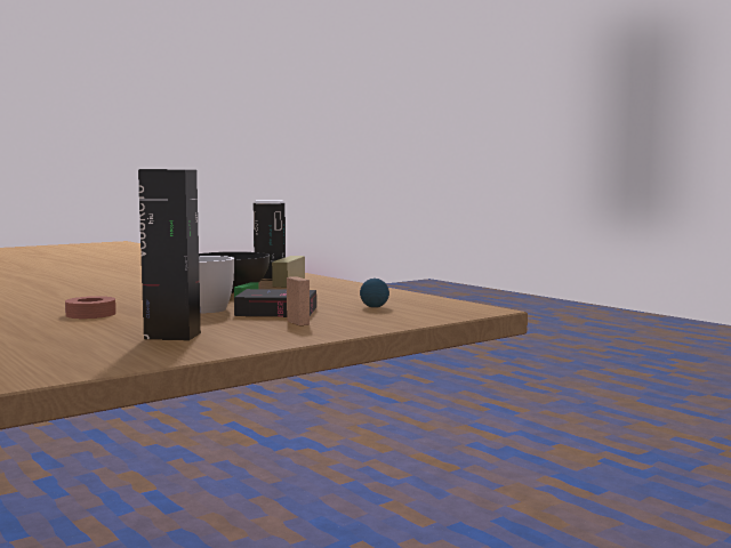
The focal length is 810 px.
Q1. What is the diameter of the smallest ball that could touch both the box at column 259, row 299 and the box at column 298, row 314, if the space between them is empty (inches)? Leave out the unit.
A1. 0.8

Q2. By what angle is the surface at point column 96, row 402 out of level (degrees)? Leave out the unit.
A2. 90

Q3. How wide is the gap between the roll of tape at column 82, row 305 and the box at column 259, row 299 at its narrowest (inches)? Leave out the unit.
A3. 6.1

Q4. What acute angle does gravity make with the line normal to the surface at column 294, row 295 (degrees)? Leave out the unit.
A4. 90

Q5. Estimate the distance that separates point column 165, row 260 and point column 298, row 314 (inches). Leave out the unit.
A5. 6.9

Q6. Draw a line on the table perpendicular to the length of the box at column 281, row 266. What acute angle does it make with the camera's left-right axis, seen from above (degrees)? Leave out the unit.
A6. 12

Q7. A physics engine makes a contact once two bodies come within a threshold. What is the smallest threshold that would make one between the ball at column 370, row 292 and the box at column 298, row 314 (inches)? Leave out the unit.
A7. 4.5

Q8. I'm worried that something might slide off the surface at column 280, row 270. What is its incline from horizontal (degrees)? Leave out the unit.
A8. 90

